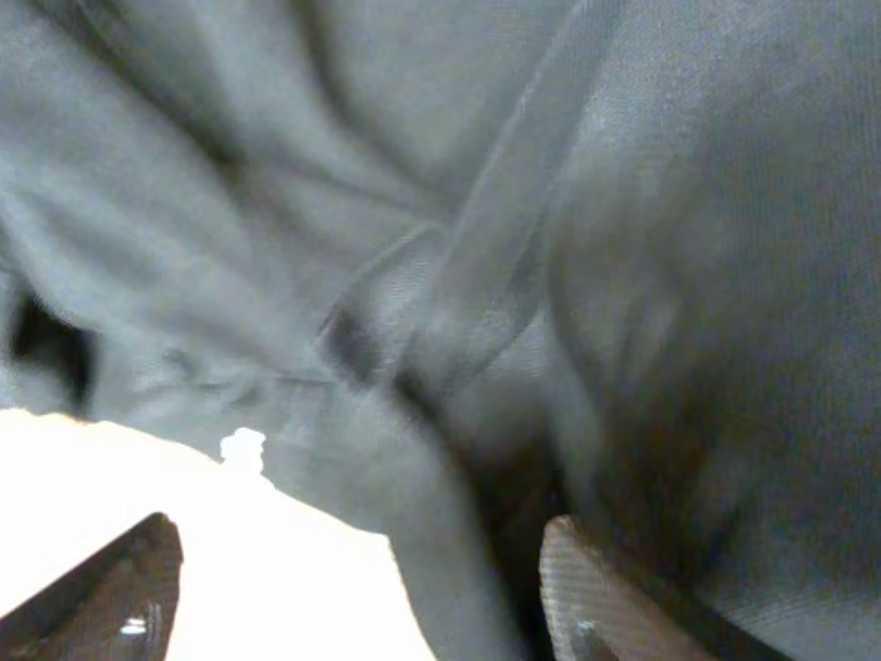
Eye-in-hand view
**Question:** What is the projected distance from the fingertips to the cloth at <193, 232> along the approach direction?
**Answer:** about 7.9 cm

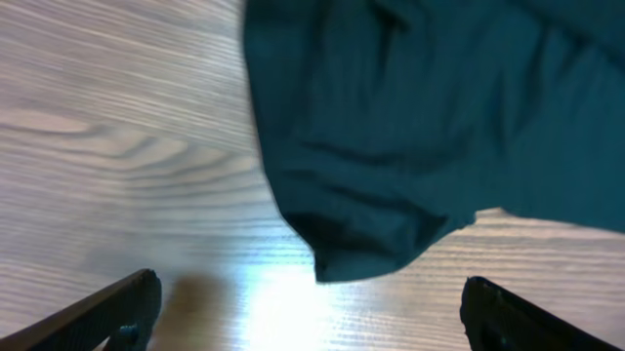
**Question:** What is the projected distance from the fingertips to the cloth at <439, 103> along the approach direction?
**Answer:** about 18.4 cm

